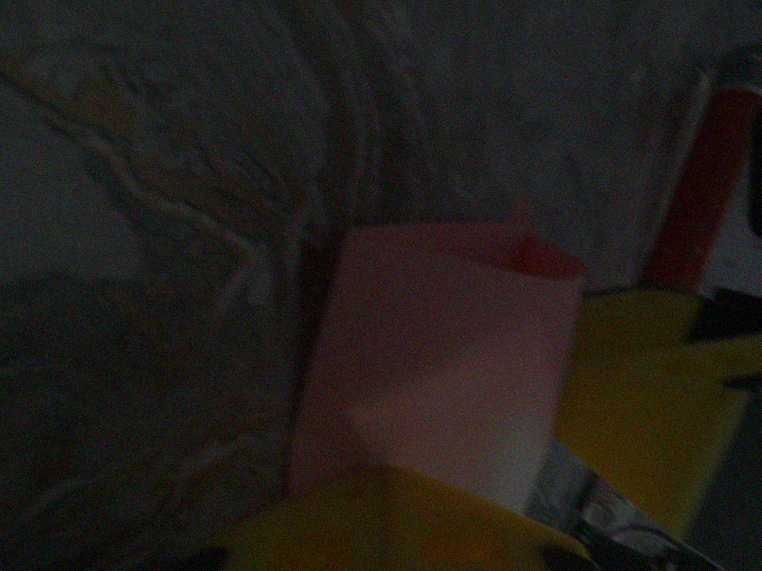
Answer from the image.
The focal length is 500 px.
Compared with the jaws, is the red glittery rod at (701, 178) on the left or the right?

right

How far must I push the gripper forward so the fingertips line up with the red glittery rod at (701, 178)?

0.309 m

